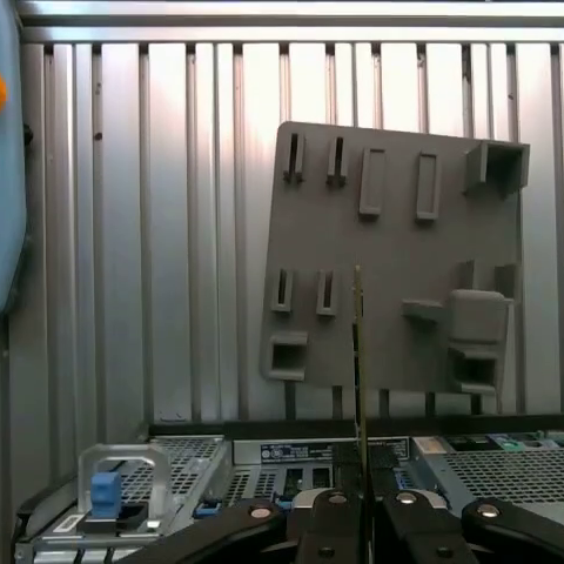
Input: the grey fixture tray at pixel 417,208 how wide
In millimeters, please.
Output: 200
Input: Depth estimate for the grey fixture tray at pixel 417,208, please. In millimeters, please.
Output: 383
